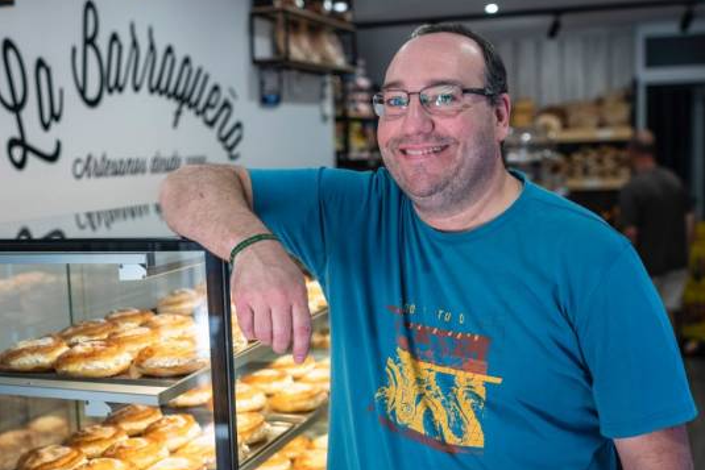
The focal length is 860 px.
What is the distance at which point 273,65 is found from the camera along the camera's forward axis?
5.37 metres

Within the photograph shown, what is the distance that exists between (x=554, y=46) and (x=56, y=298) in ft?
24.7

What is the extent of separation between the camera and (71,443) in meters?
2.26

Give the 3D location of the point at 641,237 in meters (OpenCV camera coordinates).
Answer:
(2.06, 0.02, 6.22)

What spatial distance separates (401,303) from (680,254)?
5.26 m

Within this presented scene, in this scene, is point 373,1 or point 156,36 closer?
point 156,36

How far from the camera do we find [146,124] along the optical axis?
13.8ft

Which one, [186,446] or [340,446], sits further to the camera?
[186,446]

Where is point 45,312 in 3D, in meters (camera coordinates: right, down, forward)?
(-0.84, 0.21, 2.32)

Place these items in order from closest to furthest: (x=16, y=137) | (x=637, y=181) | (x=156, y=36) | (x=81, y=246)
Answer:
(x=81, y=246) < (x=16, y=137) < (x=156, y=36) < (x=637, y=181)

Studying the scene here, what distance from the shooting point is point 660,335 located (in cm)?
138

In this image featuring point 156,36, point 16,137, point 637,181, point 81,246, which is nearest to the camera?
point 81,246

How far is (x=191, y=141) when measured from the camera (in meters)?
4.61

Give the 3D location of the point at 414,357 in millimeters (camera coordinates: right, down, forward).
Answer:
(112, 223, 1571)

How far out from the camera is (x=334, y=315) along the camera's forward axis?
1720 millimetres

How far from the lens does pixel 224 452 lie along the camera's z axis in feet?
6.05

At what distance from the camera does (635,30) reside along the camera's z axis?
8609 mm

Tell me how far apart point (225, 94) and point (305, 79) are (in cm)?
118

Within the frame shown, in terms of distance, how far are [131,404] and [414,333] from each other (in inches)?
33.9

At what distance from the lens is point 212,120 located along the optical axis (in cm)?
482

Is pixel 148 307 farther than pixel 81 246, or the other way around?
pixel 148 307

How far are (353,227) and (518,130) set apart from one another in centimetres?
661

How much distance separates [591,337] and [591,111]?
7.70 meters
